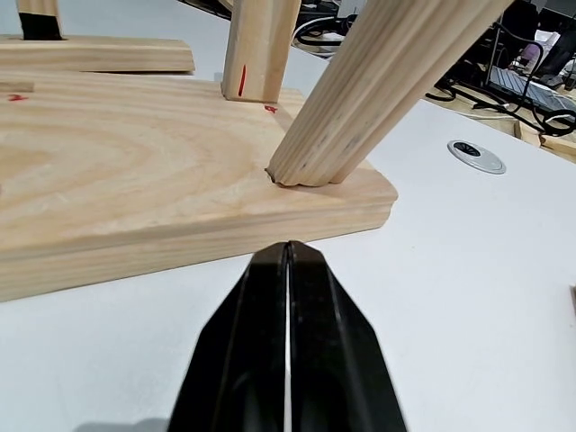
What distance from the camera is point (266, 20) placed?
0.537 ft

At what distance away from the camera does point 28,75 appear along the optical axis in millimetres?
148

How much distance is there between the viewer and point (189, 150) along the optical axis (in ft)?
0.438

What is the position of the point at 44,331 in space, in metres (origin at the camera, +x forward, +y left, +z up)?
(0.089, 0.080, -0.033)

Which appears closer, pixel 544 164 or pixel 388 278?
pixel 388 278

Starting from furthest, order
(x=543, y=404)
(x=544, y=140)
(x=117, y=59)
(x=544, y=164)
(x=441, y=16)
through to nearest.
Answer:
1. (x=544, y=140)
2. (x=544, y=164)
3. (x=117, y=59)
4. (x=543, y=404)
5. (x=441, y=16)

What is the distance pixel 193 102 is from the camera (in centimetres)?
17.1

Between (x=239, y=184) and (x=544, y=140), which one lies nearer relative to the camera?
(x=239, y=184)

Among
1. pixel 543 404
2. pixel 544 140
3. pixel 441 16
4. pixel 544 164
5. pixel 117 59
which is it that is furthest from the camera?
pixel 544 140

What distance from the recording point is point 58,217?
91 mm

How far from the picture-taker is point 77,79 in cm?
15.8

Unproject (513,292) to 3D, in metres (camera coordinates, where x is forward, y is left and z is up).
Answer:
(0.153, -0.127, -0.034)

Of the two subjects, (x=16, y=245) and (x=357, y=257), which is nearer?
(x=16, y=245)

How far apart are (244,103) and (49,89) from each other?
10.7 centimetres

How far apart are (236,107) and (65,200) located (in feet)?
0.383

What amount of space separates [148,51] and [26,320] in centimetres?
22.4

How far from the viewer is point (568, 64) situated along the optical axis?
40.36 inches

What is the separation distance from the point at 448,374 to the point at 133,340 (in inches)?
4.77

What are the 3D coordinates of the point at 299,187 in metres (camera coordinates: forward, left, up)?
(0.132, -0.006, 0.021)

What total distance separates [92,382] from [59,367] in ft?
0.037

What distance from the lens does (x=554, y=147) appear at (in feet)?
1.259

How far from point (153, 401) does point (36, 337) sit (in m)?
0.044

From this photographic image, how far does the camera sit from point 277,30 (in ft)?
0.555
